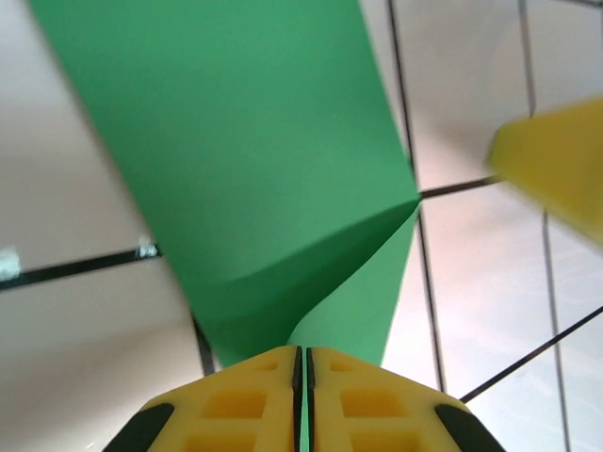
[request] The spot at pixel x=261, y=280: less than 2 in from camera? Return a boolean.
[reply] false
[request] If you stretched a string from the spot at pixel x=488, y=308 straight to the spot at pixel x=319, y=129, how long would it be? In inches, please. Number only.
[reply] 5.0
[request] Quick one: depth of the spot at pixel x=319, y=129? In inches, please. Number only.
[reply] 5.3
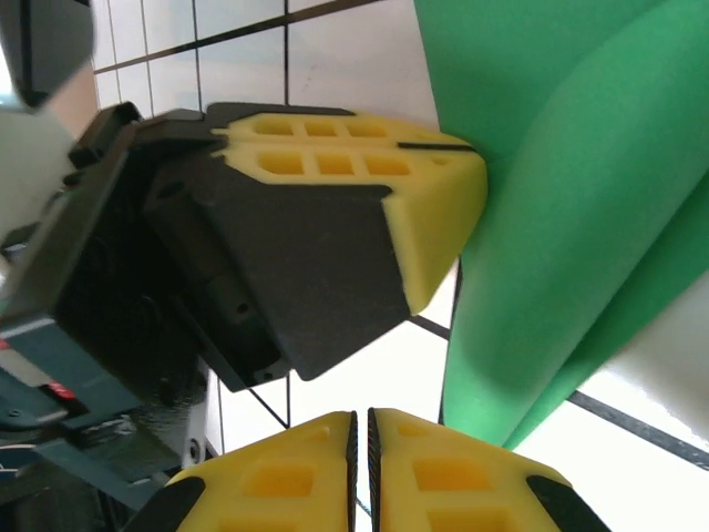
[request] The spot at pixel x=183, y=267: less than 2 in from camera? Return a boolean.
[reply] false
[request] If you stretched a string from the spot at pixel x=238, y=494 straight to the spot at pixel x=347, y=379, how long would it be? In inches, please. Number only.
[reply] 5.0
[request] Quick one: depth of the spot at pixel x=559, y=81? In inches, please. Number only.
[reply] 3.9
